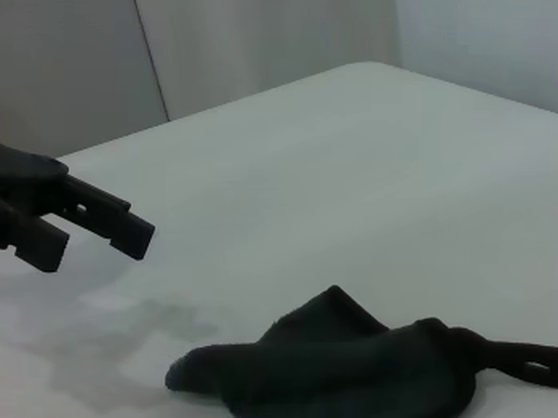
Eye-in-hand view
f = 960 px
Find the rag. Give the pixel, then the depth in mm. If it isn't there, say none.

[344, 385], 414 mm

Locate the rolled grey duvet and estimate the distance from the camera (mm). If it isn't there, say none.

none

